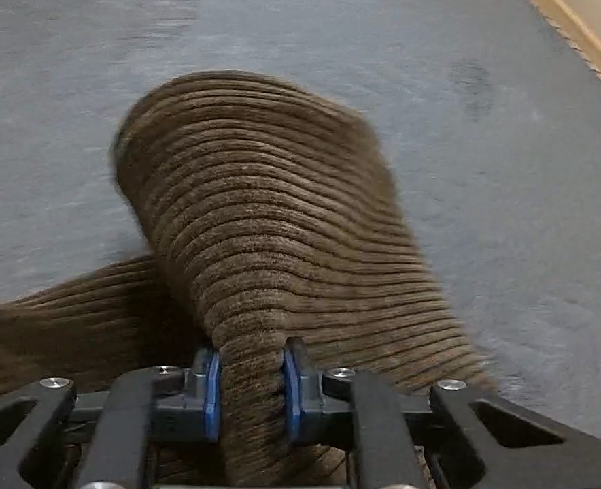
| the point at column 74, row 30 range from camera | 15.5 in. |
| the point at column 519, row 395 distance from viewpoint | 14.7 in. |
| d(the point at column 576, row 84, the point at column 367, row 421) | 37.1 in. |
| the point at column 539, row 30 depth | 34.8 in. |
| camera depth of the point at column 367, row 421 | 3.4 in. |
